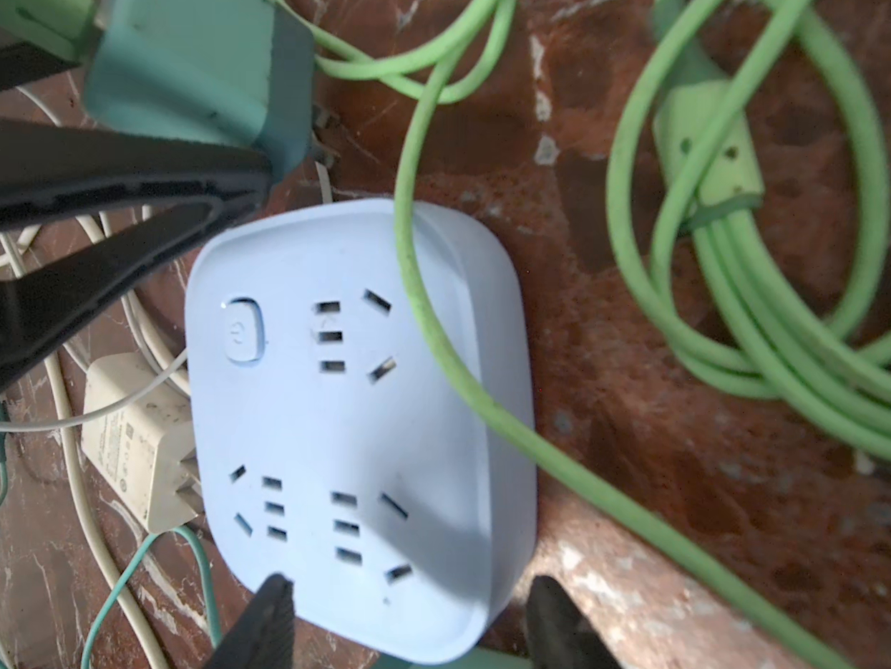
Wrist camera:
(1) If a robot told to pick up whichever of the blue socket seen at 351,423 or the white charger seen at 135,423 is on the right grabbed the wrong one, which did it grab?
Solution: The white charger
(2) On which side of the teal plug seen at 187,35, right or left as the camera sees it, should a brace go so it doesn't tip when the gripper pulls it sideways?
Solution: Right
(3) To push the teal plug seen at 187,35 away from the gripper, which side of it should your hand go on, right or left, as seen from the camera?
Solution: Right
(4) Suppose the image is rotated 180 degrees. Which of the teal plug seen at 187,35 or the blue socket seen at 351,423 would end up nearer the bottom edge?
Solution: The teal plug
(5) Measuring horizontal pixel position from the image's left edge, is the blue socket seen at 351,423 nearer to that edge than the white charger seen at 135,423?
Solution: No
